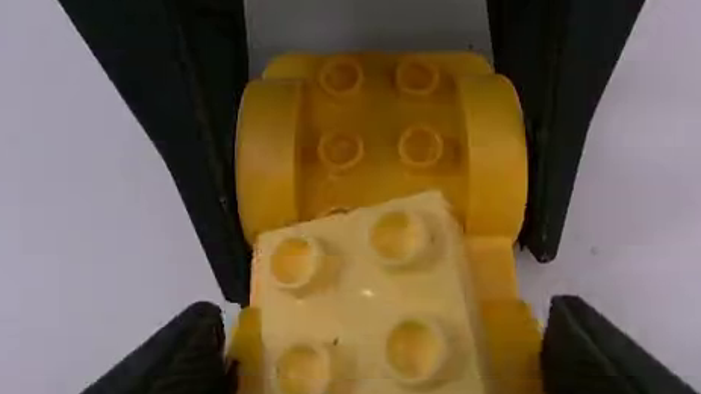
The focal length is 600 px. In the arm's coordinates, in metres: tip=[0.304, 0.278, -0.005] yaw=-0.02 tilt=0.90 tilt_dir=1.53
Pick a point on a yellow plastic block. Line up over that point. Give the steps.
Yellow plastic block: at (341, 132)
Spot straight below the gripper: (389, 334)
Gap right in the image ≈ -0.008 m
Gap up in the image ≈ 0.033 m
Image right, in the arm's axes = (cos(yaw), sin(yaw)) = (cos(-0.02), sin(-0.02)) = (1.000, -0.020)
Image up, in the arm's axes = (-sin(yaw), cos(yaw)) = (0.020, 1.000)
Move = gap right × image right + gap up × image up = -0.008 × (1.000, -0.020) + 0.033 × (0.020, 1.000) = (-0.007, 0.033) m
Target = tip + move = (0.304, 0.278) + (-0.007, 0.033) = (0.297, 0.311) m
Length of the move = √((-0.007)² + 0.033²) = 0.034 m
Already lined up (within 0.02 m)? 0.034 ≥ 0.02, so no
